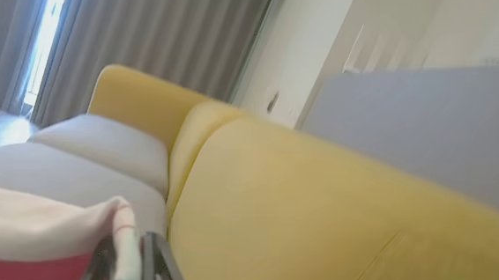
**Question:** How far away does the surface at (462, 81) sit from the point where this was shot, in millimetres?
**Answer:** Approximately 914 mm.

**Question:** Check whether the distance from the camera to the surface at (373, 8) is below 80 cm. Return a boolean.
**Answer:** False

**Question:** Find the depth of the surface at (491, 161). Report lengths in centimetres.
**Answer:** Approximately 74.4 cm.

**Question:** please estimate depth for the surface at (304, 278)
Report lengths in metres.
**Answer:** Approximately 0.371 m.

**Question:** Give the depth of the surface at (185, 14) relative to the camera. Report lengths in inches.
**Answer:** Approximately 138.4 in.

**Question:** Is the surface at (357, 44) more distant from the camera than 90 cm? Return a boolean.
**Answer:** True

